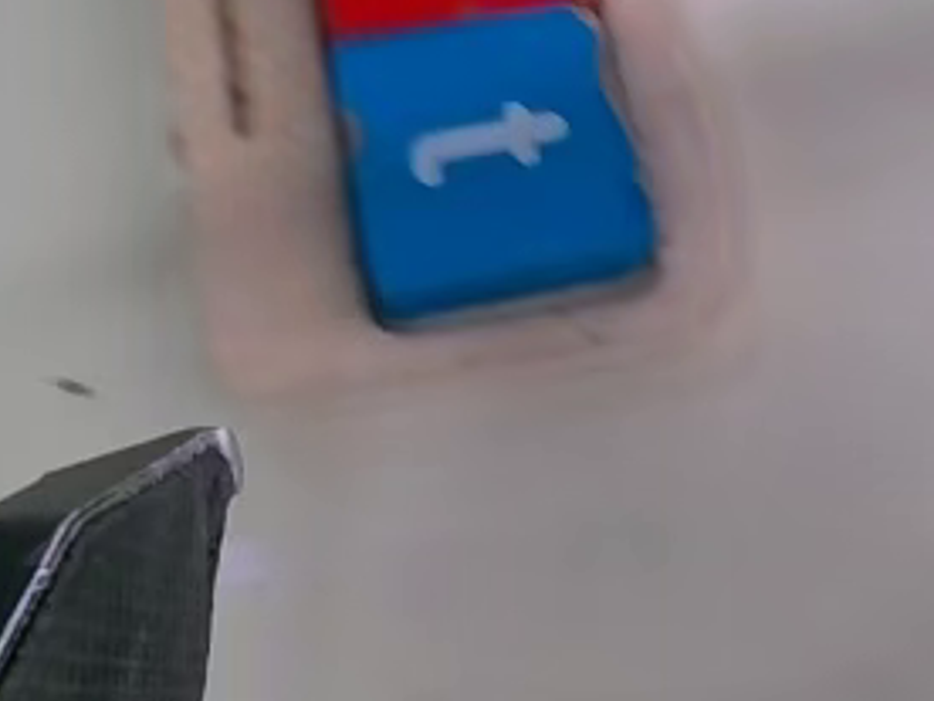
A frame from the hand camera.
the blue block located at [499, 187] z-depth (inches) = 5.7
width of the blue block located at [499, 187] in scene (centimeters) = 3.1
